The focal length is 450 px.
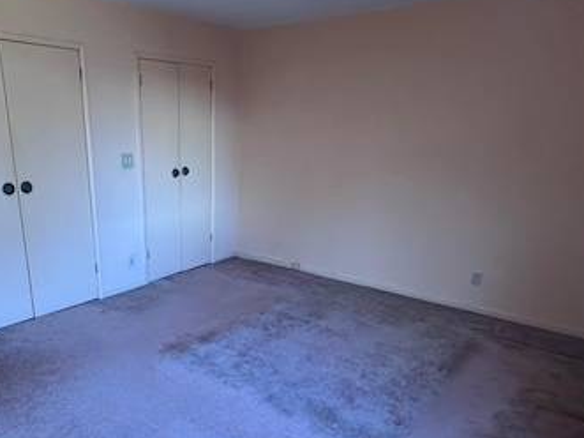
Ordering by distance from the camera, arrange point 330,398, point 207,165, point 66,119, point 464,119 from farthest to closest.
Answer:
point 207,165 > point 464,119 > point 66,119 > point 330,398

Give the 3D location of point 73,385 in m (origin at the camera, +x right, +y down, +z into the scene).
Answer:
(-1.28, 0.97, 2.33)

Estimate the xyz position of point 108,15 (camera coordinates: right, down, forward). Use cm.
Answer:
(-143, -153, 350)

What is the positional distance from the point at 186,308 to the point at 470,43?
9.56 feet

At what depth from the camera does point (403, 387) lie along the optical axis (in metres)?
2.68

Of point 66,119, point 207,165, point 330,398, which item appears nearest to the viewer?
point 330,398

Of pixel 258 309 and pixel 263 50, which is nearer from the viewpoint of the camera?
pixel 258 309

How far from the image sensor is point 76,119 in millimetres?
3334

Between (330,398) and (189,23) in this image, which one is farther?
(189,23)

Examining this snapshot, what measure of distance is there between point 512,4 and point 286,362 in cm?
286

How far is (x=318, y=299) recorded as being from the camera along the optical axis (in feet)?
13.1

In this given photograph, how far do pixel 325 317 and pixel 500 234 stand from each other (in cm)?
146

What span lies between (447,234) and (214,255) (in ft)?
7.68

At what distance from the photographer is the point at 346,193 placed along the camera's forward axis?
4433 mm

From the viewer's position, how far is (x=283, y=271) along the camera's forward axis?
4761 mm

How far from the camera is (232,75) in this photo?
4.79 metres

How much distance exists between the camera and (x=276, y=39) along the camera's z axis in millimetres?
4632

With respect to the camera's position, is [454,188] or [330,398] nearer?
[330,398]

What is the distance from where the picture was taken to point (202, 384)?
8.13 ft

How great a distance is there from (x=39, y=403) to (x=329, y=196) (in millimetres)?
3154

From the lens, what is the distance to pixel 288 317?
3573 mm

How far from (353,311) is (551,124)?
6.12 ft

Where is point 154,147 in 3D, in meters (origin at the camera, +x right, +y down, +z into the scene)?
(-1.27, -0.63, 4.05)
